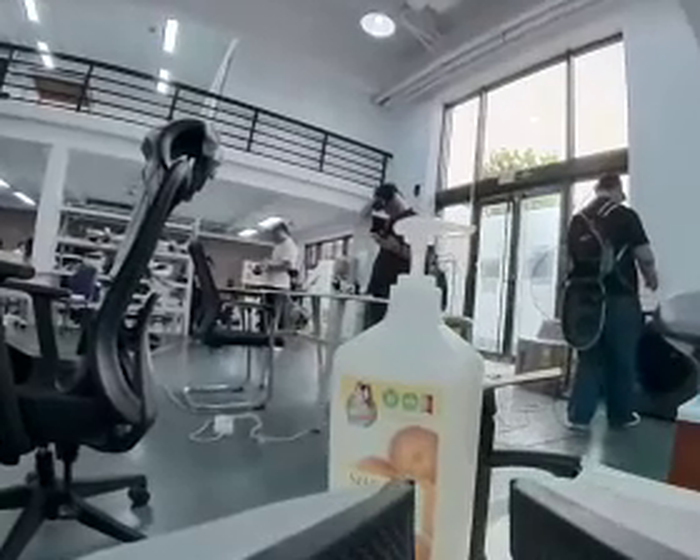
Do you think the bottle or point 143,498 is closer to the camera? Reply in plain English. Answer "can't see it" if you can't see it.
The bottle is the nearer one.
How far off is point 268,38 from point 186,426 in feet? Reply in plain English.
Around 20.4 feet, point to point.
If I'm looking through this camera, how far away is point 543,226 in feet? Reply in plain English.
It's 14.5 feet away.
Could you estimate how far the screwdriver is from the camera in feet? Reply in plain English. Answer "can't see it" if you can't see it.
can't see it
